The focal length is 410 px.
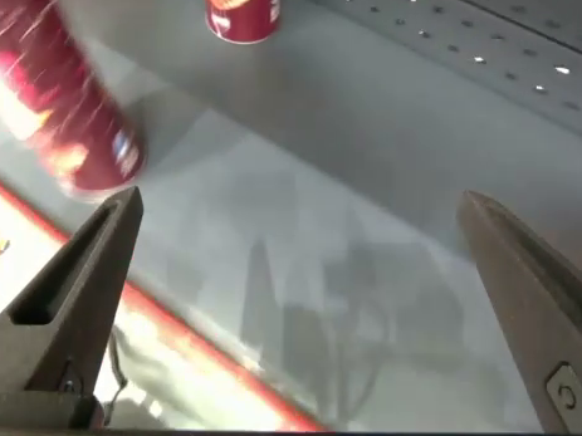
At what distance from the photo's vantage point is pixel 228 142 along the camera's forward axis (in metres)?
0.334

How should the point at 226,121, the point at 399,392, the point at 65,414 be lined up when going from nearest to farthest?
the point at 65,414 < the point at 399,392 < the point at 226,121

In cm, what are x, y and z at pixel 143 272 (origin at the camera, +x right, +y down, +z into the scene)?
(-10.3, 3.8, 28.3)

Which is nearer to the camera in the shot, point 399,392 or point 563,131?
point 399,392

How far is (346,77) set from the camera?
0.370 metres

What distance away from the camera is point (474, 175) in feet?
1.104

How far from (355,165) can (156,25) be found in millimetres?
237

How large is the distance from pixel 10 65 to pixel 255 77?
207 mm

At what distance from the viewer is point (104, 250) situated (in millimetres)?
94

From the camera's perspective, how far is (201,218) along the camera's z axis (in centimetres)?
30.4

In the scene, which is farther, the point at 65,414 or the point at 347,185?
the point at 347,185

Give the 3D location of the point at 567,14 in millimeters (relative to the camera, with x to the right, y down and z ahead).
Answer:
(190, -141, 288)

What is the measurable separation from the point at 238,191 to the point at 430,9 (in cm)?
21.7

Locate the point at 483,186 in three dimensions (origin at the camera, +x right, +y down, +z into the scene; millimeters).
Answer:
(153, -25, 333)

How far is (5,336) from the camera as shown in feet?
0.231

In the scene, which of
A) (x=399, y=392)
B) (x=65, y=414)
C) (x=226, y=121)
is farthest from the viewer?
(x=226, y=121)

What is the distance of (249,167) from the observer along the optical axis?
12.82 inches

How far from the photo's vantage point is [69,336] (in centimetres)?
7.7

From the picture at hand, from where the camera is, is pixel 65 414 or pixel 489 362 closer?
pixel 65 414

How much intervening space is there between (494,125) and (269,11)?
0.220m

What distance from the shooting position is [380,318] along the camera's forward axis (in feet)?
0.924

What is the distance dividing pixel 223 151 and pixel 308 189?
2.99 inches

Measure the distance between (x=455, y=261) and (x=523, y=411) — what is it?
101mm
